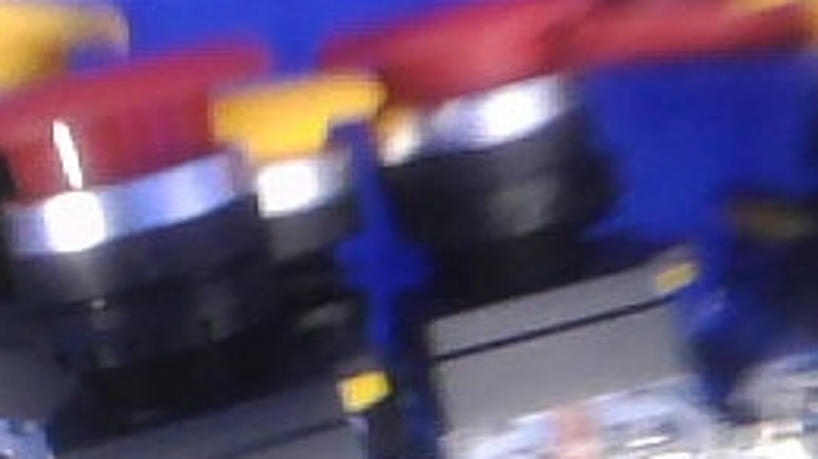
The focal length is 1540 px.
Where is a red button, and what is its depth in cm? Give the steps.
Location: (102, 127)
Edge pixels: (96, 70), (122, 180)
Span in pixels = √((122 - 96)² + (180 - 70)²) = 113 px
True span ≈ 1.2 cm
Distance = focal length × true span / span in pixels = 1540 × 1.2 / 113 = 16.4 cm
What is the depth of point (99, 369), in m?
0.167
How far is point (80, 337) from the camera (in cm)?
16.7
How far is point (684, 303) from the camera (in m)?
0.198
